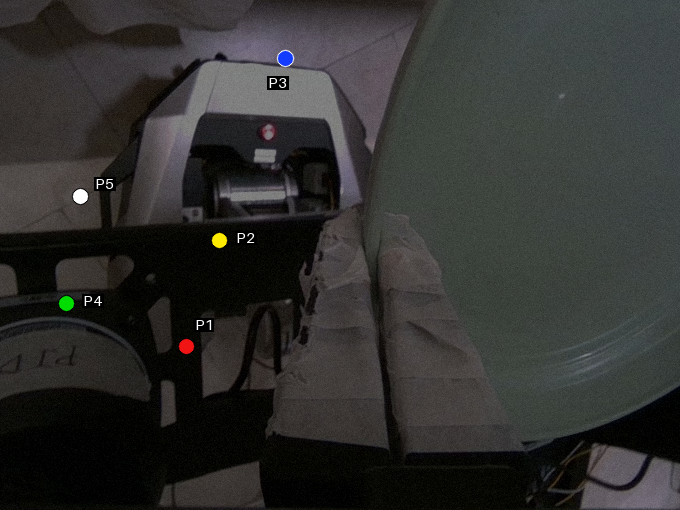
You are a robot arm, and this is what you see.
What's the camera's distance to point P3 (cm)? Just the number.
111.4
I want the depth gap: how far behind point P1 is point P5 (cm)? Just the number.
72.6
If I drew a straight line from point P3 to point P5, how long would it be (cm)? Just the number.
54.9
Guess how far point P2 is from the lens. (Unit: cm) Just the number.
26.8
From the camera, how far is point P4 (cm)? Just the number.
23.8
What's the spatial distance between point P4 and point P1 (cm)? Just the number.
6.9
